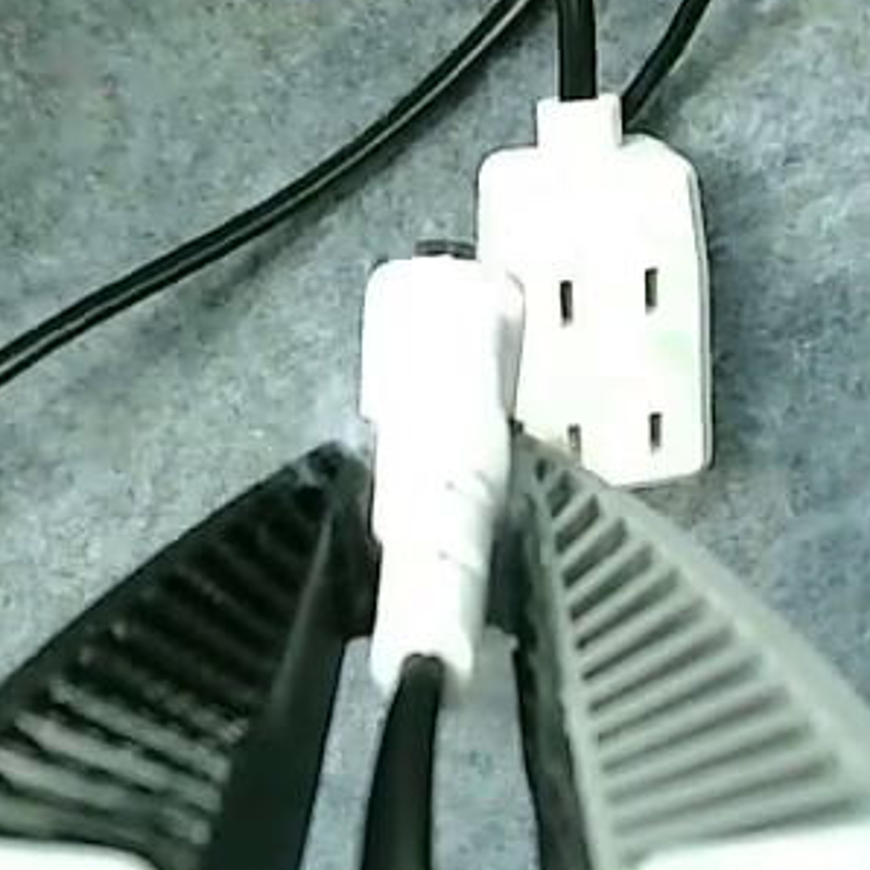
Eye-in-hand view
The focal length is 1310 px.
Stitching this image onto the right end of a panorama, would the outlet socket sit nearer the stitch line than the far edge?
no
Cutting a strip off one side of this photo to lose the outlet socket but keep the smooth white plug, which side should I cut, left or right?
right
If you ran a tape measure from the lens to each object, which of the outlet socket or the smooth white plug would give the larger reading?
the outlet socket
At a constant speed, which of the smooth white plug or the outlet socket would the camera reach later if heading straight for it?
the outlet socket
